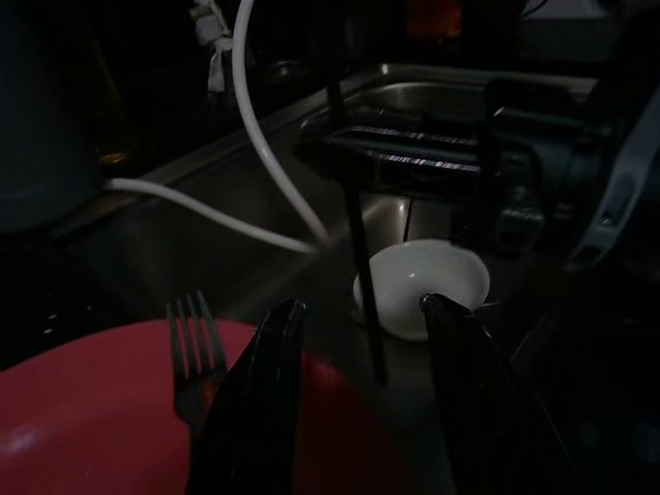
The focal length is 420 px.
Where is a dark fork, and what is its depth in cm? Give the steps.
Position in the image: (198, 378)
Edge pixels: (172, 367), (225, 363)
Apparent size = sqrt((225 - 172)^2 + (367 - 363)^2) = 53 px
Real size: about 2.3 cm
Distance from the camera = focal length * real size / apparent size = 420 * 2.3 / 53 = 18.2 cm
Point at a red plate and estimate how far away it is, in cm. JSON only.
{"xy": [90, 425], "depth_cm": 17.1}
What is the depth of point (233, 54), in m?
0.324
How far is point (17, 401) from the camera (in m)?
0.170
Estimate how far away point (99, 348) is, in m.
0.181
